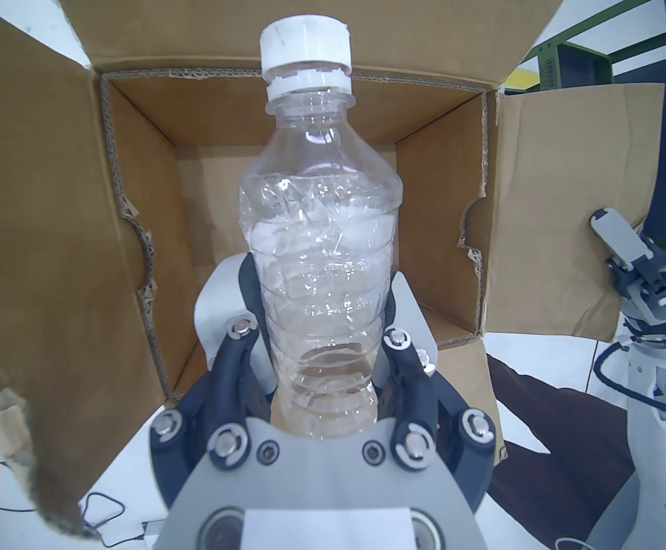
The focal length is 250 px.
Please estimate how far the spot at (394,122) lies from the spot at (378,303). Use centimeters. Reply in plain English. The spot at (394,122) and the spot at (378,303) are 25.4 centimeters apart.
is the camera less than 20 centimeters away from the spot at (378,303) yes
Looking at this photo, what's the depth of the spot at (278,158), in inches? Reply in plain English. The distance between the lens and the spot at (278,158) is 3.8 inches.
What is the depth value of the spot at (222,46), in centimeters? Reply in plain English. The camera is separated from the spot at (222,46) by 15.5 centimeters.
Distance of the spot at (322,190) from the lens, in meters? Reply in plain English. Looking through the camera, the spot at (322,190) is about 0.093 meters away.
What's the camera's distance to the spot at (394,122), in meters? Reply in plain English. The distance from the camera to the spot at (394,122) is 0.276 meters.
